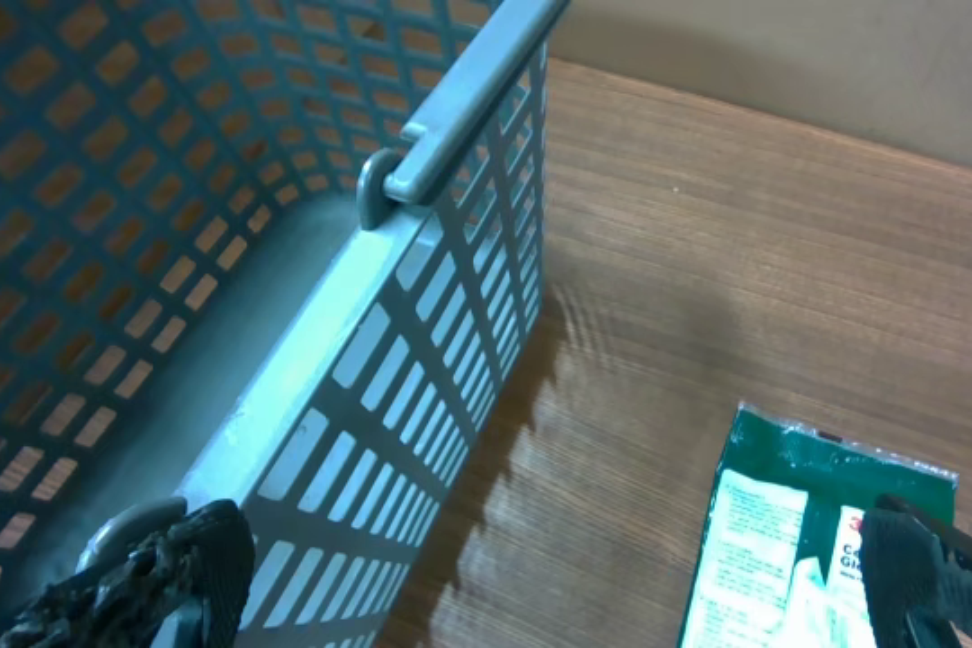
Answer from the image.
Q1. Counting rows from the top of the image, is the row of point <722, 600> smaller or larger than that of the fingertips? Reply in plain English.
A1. The row number is larger for point <722, 600>.

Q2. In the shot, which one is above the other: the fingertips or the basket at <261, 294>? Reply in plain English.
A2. The basket at <261, 294> appears above the fingertips in the shot.

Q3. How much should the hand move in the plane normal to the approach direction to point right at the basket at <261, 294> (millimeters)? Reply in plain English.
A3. In the gripper frame, pointing the fingers straight at the basket at <261, 294> calls for a shift of 224 millimeters left and 99 millimeters down.

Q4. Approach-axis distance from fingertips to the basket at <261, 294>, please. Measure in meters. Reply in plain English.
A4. Depth-wise, along the approach, the basket at <261, 294> lies in front of the fingers by 0.332 meters.

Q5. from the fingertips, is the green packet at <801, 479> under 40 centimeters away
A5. Yes

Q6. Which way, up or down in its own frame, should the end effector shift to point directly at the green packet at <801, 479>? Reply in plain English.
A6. In the gripper's frame, the vertical direction toward the green packet at <801, 479> is down.

